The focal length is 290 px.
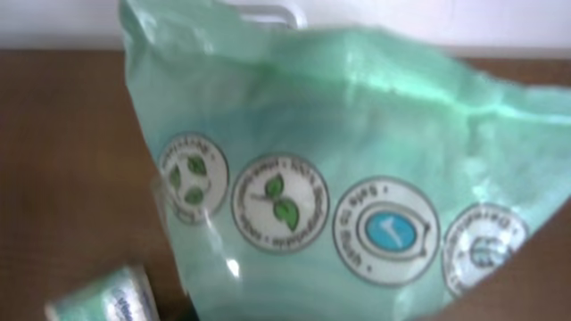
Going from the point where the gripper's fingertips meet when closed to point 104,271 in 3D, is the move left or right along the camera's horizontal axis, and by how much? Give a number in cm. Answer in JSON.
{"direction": "left", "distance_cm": 16.4}

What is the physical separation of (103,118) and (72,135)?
37 mm

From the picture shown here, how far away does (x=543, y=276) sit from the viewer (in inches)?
9.20

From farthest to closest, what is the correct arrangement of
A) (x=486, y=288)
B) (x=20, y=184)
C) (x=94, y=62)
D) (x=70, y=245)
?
1. (x=94, y=62)
2. (x=20, y=184)
3. (x=70, y=245)
4. (x=486, y=288)

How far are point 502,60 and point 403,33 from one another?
0.11m

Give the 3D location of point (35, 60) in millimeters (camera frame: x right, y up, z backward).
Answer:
(-289, 116, -335)

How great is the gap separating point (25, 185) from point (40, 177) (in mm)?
17

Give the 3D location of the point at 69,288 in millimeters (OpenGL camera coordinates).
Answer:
(-196, -118, -263)

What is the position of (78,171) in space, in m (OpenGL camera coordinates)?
(-0.208, -0.012, -0.293)

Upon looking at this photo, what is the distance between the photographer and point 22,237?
0.28 m

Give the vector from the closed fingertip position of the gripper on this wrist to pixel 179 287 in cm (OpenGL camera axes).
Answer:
(-9.1, -7.9, -16.1)

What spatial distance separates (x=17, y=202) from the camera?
28.9 cm

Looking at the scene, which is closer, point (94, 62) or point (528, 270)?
point (528, 270)

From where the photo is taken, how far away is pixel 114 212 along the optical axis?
27.9 centimetres

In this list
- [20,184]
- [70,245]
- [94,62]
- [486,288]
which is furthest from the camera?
[94,62]

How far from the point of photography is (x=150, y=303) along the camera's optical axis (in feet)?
0.78

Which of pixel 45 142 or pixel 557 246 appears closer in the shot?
pixel 557 246

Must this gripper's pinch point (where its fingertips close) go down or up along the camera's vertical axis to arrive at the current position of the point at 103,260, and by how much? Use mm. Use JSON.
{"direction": "down", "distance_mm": 59}

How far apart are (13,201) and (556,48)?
1.807 feet

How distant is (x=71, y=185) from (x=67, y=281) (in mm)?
91

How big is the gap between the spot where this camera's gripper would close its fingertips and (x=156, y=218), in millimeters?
216

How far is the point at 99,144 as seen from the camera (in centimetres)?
29.9

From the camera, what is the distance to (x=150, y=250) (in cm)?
26.6

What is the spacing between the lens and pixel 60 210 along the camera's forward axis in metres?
0.28

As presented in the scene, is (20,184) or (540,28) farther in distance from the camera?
(20,184)

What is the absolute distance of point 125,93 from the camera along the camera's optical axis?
31.3 cm

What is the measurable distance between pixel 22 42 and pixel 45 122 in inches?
4.07
